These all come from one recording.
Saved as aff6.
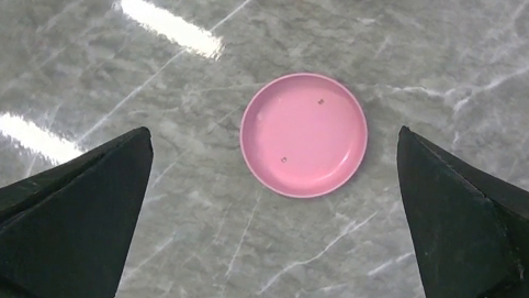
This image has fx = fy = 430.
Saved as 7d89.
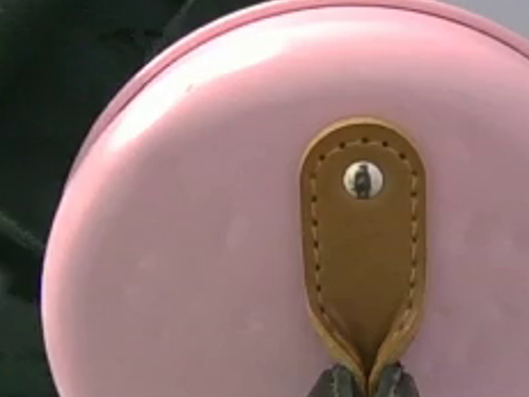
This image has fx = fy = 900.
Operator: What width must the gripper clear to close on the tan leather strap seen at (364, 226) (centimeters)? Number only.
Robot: 2
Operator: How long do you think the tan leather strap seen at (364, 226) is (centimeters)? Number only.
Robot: 4
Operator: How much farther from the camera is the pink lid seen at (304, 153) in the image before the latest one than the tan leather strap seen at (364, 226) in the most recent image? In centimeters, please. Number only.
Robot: 27
